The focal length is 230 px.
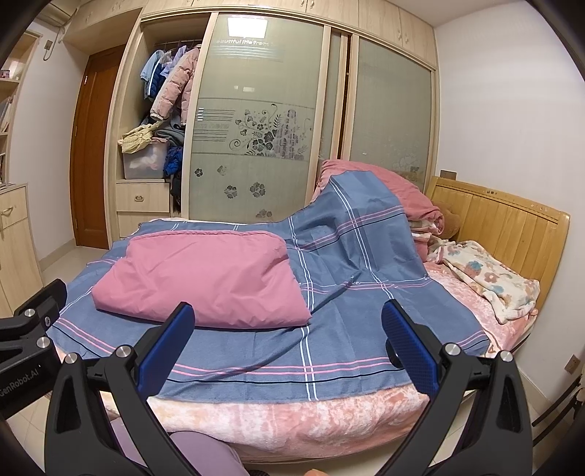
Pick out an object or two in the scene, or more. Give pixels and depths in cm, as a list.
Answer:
- bed (300, 413): 29.0 cm

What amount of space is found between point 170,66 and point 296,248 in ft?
4.989

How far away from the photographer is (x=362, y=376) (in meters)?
0.365

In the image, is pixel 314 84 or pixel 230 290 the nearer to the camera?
pixel 230 290

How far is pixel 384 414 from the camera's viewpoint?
30.7cm

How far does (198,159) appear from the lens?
1188 millimetres

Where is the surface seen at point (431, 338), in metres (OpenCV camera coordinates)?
(0.062, 0.043, 0.076)

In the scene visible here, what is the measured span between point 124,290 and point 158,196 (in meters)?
1.021

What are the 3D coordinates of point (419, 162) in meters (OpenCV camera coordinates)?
(1.053, -0.616, 1.522)

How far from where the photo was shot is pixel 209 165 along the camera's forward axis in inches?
47.89

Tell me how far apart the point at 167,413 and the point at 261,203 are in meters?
1.234

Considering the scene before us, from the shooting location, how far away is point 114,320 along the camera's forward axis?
36.6 cm

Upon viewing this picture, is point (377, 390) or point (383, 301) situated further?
point (383, 301)

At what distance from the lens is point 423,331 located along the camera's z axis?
81 millimetres

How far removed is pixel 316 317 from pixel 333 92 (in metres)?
1.369

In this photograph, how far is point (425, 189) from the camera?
159.5 centimetres

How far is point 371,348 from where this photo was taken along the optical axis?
0.432 meters

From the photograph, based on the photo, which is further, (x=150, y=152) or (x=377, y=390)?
(x=150, y=152)
